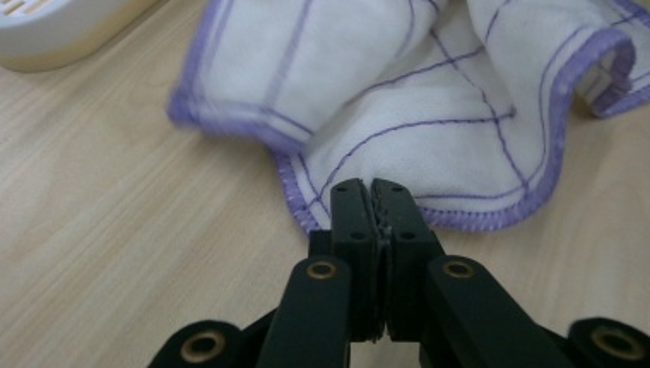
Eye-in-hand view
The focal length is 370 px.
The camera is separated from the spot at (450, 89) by 0.14 m.
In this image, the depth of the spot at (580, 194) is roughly 0.13 m.
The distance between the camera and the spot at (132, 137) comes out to 0.16 m.
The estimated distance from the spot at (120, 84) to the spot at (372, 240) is 0.15 m.
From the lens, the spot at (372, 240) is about 0.08 m away.
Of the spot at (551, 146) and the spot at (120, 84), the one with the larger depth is the spot at (120, 84).
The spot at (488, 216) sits 0.11 m from the camera.
